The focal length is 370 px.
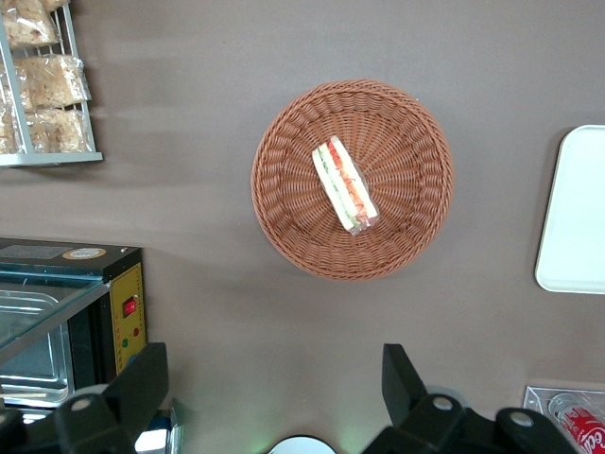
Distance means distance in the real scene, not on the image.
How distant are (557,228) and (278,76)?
0.50 m

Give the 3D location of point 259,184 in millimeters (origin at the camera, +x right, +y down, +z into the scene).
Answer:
(-68, -70, 545)

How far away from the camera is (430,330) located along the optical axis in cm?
64.1

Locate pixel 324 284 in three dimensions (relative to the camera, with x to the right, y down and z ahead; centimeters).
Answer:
(3.4, 9.0, 63.3)

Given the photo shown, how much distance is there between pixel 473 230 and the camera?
0.60 metres

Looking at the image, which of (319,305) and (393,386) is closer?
(393,386)

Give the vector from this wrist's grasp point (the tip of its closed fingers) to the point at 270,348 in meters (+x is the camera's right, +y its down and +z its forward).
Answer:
(-0.050, 0.160, 0.505)

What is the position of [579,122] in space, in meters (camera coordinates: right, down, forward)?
(0.413, -0.165, 0.548)

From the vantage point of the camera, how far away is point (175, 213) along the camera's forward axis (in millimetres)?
619

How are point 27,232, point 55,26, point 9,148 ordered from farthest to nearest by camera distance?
point 27,232, point 55,26, point 9,148

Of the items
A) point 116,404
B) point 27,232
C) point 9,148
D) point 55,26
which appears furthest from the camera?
point 27,232

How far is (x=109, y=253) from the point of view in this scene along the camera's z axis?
585 millimetres

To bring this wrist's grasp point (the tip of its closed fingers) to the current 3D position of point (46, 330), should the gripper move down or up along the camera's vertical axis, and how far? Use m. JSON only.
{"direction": "down", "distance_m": 0.059}

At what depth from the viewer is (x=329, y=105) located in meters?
0.53

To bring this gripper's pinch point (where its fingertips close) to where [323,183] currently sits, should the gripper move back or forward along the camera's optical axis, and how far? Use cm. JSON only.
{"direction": "forward", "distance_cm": 35.2}

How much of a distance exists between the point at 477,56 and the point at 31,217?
0.77 m

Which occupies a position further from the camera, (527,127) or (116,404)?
(527,127)

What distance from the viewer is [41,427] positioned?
102mm

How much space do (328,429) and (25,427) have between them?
2.275ft

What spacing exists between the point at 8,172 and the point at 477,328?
0.85 meters

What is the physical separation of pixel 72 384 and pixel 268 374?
1.041 ft

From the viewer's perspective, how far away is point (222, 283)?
64.4cm

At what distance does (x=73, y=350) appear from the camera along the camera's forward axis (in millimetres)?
545

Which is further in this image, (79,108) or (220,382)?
(220,382)

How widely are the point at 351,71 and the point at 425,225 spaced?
25.8 centimetres

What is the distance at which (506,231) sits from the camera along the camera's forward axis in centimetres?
59.3

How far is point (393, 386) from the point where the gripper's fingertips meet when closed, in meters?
0.06
